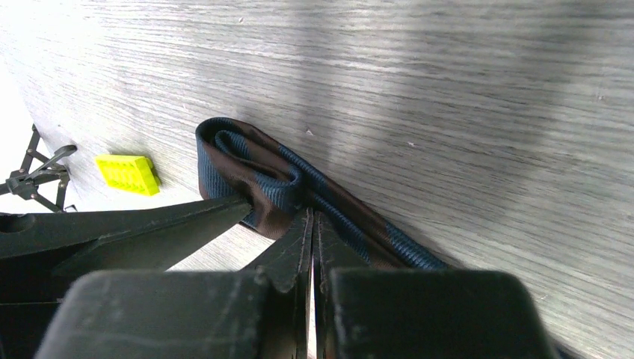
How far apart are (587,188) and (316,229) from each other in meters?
0.08

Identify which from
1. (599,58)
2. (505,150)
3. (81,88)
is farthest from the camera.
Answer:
(81,88)

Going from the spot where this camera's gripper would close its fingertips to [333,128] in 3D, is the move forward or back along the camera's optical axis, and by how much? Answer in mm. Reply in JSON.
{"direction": "back", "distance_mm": 20}

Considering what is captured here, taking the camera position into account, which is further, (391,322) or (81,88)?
(81,88)

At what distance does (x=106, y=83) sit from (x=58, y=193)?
0.32m

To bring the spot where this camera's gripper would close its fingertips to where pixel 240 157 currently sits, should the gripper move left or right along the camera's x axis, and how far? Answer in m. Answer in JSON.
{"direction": "left", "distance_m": 0.035}

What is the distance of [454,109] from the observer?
0.10m

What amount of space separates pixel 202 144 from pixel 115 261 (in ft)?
0.19

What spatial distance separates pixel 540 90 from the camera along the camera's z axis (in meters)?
0.08

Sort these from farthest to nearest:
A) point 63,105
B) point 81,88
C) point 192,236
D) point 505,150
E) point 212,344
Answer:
point 63,105 > point 81,88 > point 192,236 > point 505,150 > point 212,344

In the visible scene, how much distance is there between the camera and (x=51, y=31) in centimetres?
27.2

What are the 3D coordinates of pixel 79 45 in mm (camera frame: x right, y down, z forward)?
(-187, -105, 249)

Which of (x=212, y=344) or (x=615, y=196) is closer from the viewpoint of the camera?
(x=212, y=344)

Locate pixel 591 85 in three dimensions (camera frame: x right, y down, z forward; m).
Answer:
(0.065, -0.023, 0.077)

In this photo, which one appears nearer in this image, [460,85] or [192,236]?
[460,85]

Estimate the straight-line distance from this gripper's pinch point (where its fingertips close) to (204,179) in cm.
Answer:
5.4

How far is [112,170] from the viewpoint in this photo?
28.8 cm

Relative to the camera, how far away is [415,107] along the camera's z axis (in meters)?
0.11

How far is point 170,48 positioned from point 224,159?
3.16 inches

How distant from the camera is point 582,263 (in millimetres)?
94

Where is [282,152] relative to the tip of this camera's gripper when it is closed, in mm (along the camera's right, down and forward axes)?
(-14, -30, 1)

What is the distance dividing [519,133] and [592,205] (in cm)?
2.7

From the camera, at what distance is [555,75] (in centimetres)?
8.0

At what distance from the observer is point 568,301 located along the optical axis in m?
0.10

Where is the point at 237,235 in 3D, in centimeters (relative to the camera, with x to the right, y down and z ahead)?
(-5.6, 3.8, 22.3)

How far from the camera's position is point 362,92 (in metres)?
0.12

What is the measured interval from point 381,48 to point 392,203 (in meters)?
0.06
